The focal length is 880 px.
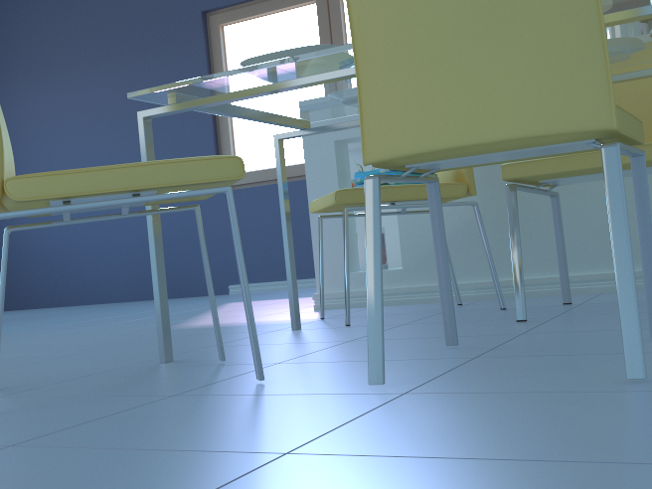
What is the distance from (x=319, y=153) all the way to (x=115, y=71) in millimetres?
3585

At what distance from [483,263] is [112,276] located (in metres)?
4.02

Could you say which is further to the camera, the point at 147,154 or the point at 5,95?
the point at 5,95

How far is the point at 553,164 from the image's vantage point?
2080mm

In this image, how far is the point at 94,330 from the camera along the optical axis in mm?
3303

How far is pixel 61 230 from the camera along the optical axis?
21.9 feet

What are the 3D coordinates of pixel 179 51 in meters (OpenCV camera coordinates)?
(-1.03, -1.37, 6.16)

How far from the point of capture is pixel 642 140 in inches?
60.2

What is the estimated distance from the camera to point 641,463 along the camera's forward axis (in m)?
0.77

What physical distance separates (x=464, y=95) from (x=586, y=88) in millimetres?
162

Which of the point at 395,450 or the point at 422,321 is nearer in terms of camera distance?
the point at 395,450

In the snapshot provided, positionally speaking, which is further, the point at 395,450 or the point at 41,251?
the point at 41,251

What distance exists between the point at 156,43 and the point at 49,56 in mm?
1020

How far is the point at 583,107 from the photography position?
3.99 ft

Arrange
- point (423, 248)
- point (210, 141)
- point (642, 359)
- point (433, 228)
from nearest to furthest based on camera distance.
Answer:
point (642, 359) → point (433, 228) → point (423, 248) → point (210, 141)

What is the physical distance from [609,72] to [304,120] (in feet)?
4.25

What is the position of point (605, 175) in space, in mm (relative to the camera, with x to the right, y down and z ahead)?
(372, -92, 1210)

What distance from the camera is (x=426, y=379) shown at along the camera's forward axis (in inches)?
52.9

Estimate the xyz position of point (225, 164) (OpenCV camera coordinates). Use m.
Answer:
(-0.17, -0.13, 1.44)

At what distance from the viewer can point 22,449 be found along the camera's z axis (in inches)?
40.9

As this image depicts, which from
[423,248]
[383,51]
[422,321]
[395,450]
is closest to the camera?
[395,450]

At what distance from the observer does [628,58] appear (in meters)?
2.04

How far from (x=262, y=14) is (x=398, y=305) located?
11.0 ft
